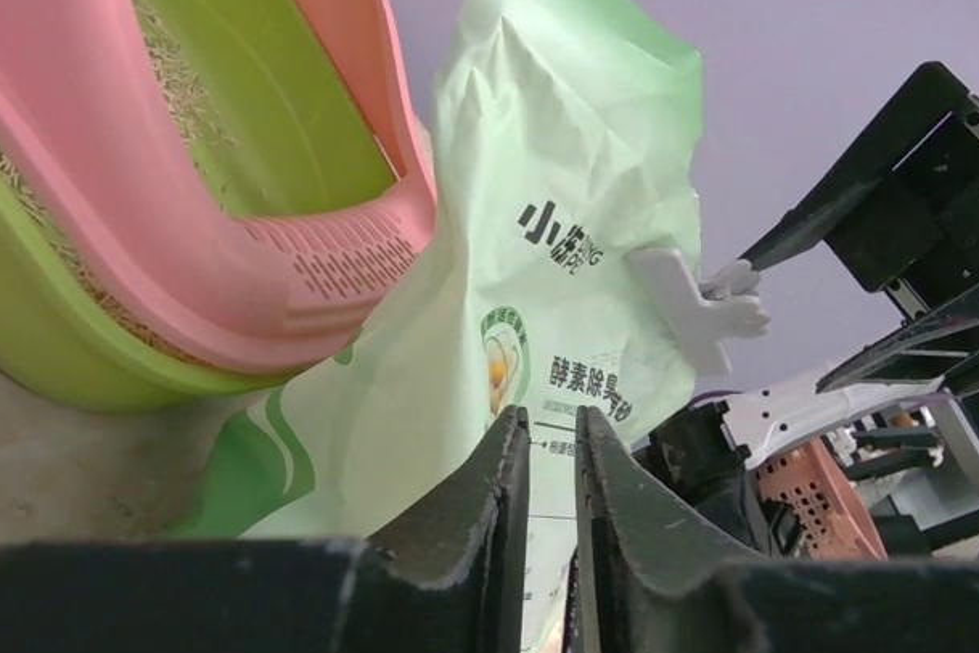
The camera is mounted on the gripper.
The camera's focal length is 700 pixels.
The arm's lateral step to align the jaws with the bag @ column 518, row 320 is 1.1 cm left.
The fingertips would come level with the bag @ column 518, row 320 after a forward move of 6.7 cm.
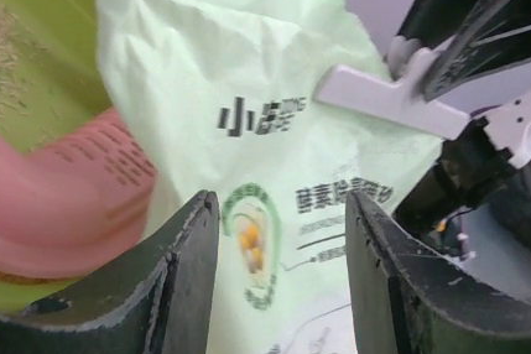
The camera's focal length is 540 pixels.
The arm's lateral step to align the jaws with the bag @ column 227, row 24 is 1.8 cm left.
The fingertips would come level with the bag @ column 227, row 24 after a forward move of 5.8 cm.
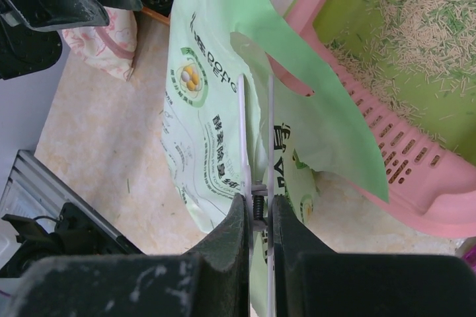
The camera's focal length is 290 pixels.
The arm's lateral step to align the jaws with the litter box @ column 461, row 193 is 15.0 cm right.
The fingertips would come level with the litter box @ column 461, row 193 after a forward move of 4.3 cm.
